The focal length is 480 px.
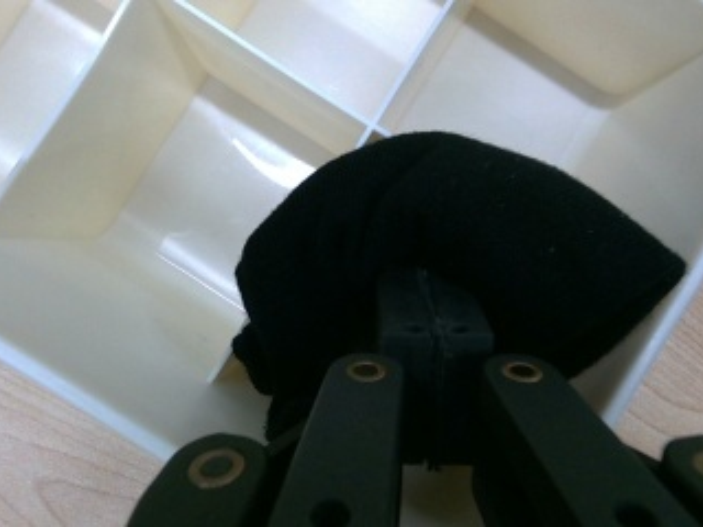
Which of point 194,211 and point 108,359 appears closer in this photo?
point 108,359

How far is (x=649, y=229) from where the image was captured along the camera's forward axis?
0.298 feet

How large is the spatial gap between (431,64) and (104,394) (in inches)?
4.73

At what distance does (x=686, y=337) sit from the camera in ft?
0.490

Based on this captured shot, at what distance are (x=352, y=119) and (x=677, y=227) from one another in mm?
63

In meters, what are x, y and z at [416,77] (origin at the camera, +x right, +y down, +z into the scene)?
(0.018, -0.052, 0.133)

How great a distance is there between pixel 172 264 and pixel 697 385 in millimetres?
171

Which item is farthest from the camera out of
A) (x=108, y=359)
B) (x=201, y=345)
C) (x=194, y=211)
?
(x=194, y=211)

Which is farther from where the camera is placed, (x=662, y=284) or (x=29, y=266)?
(x=29, y=266)

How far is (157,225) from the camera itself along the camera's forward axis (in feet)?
0.483

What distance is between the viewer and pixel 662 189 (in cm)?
9.4

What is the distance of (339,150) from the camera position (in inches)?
5.50

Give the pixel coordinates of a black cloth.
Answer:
(458, 240)

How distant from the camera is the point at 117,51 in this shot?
0.105 metres

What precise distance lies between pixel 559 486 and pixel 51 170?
4.50 inches

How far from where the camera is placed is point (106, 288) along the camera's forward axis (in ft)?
0.395

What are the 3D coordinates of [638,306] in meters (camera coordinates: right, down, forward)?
(0.040, 0.006, 0.064)

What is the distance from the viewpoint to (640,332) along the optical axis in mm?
69
